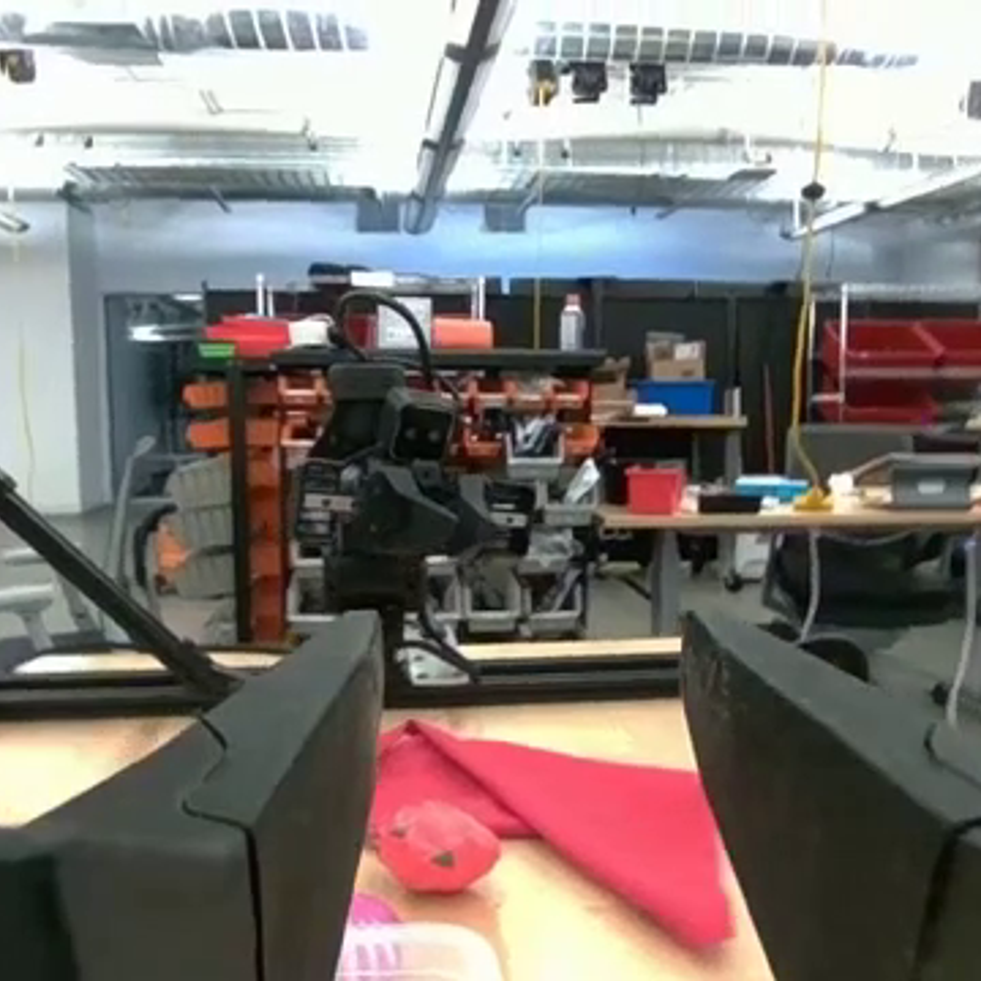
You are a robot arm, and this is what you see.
[request] The red fruit is the target. How far do I shift sideways and vertically to align in mm?
[reply] Translate 16 mm left and 291 mm down.
[request] how far forward must the claw go to be level with the red fruit
In mm, please.
[reply] I'd say 278 mm.
